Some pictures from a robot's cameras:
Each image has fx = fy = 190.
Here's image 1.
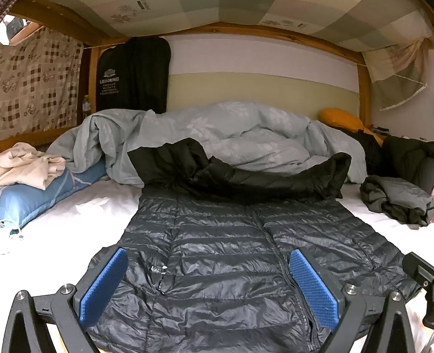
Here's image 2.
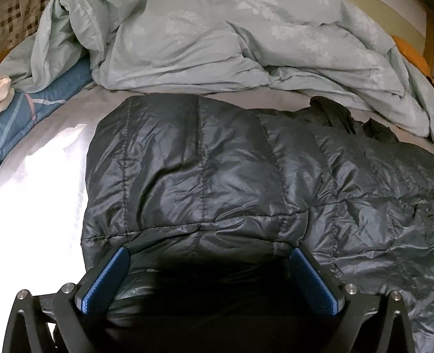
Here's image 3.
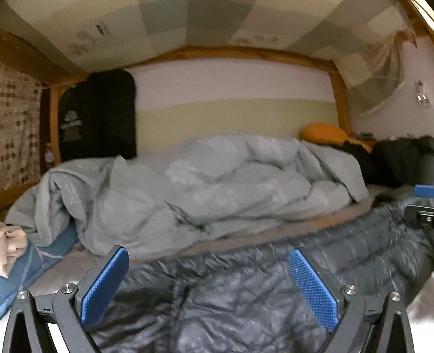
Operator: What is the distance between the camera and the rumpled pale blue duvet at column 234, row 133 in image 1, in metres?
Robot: 0.755 m from the camera.
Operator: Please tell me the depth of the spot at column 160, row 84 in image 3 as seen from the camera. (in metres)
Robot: It's roughly 0.983 m from the lens.
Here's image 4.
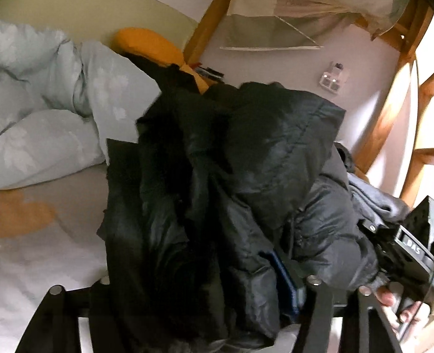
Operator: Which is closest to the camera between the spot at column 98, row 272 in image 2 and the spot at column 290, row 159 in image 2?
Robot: The spot at column 98, row 272 in image 2, it seems.
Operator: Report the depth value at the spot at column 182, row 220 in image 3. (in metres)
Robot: Close to 0.530 m.
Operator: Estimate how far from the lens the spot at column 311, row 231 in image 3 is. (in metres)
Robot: Approximately 0.493 m.
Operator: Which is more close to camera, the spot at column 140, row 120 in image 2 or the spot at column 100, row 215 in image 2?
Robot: That would be the spot at column 100, row 215 in image 2.
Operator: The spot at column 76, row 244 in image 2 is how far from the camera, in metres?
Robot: 0.100 m or so.
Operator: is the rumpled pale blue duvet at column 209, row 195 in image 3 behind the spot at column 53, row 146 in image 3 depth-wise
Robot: No.
